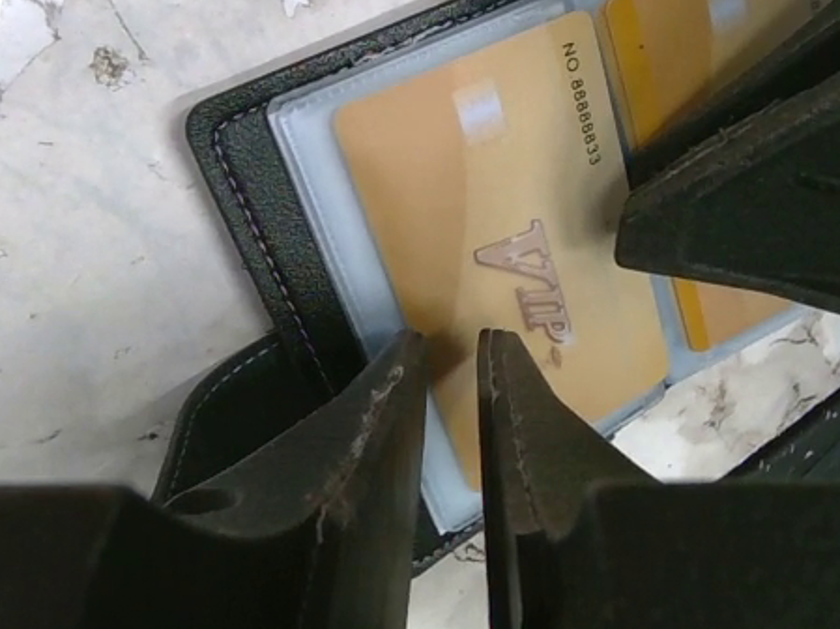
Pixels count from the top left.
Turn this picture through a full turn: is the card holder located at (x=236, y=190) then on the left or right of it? left
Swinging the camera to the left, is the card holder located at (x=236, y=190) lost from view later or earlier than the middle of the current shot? later
